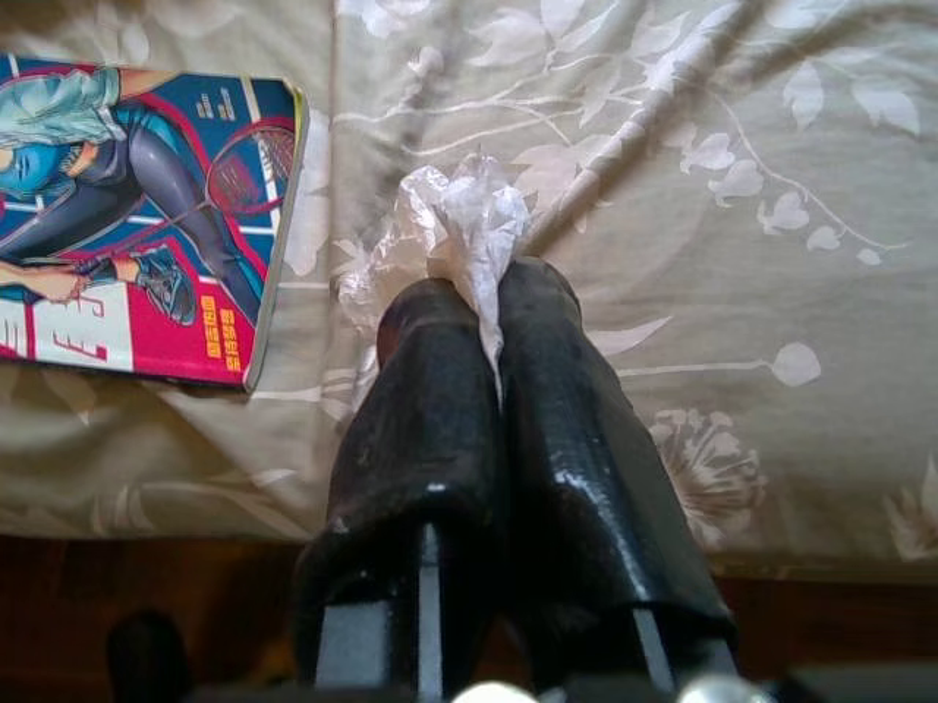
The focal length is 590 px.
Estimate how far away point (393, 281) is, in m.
0.109
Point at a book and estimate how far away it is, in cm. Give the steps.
Location: (139, 220)
Endpoints: (126, 372), (155, 73)
Size in pixels = sqrt((155 - 126)^2 + (372 - 73)^2) = 300 px
Actual size ≈ 13.0 cm
Depth = focal length * actual size / size in pixels = 590 * 13.0 / 300 = 25.6 cm
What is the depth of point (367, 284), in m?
0.131
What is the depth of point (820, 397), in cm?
25.2
